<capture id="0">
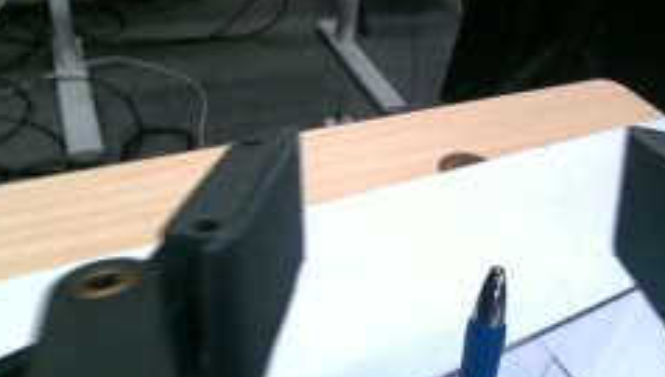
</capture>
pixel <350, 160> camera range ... 45 cm
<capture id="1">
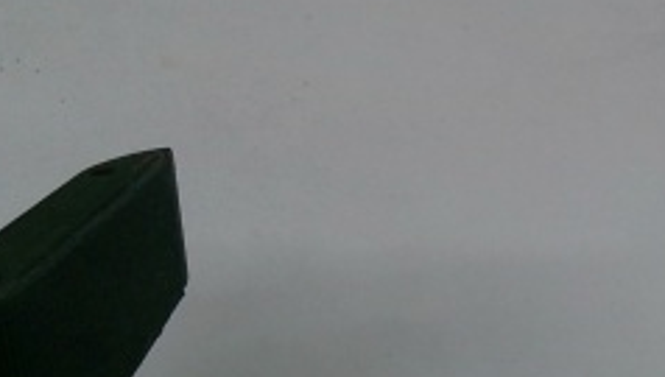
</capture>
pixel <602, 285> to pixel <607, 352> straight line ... 2 cm
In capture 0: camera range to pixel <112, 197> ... 40 cm
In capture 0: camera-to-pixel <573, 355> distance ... 22 cm
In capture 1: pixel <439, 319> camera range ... 16 cm
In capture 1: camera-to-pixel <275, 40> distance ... 23 cm
